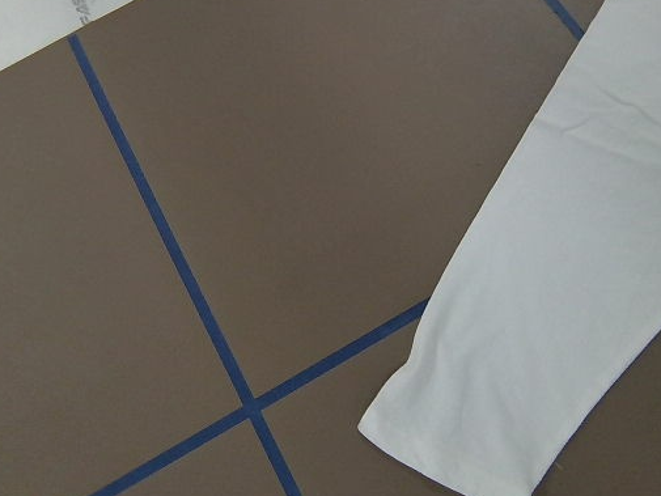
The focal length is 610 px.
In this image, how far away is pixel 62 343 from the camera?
0.506m

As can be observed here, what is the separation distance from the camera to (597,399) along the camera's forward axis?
1.475 feet

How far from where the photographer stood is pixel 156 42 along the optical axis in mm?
575

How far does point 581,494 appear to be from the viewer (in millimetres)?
435

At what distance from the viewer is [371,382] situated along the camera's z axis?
1.547 ft

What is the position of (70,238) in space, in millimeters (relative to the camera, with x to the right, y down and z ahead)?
(-225, -8, 530)

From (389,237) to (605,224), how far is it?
0.565 feet

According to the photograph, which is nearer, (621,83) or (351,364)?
(351,364)

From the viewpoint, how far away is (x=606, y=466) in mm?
438

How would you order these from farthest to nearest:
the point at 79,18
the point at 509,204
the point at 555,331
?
the point at 79,18 > the point at 509,204 > the point at 555,331

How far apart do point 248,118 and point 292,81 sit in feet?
0.174

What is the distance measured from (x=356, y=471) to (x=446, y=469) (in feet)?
0.216

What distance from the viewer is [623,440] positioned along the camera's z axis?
17.37 inches

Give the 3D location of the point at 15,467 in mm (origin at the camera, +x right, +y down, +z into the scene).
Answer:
(-246, 171, 483)

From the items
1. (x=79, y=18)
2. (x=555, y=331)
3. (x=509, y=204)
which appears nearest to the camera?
(x=555, y=331)

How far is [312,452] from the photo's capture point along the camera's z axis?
463mm

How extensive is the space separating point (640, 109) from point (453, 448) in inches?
12.57

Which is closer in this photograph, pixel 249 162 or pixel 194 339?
pixel 194 339

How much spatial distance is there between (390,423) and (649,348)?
20.2 centimetres

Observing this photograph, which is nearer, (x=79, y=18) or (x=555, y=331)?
(x=555, y=331)

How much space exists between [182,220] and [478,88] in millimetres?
281

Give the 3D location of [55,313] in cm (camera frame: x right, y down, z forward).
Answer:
(-22.9, 5.4, 51.3)

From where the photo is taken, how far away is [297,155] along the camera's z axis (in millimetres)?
529
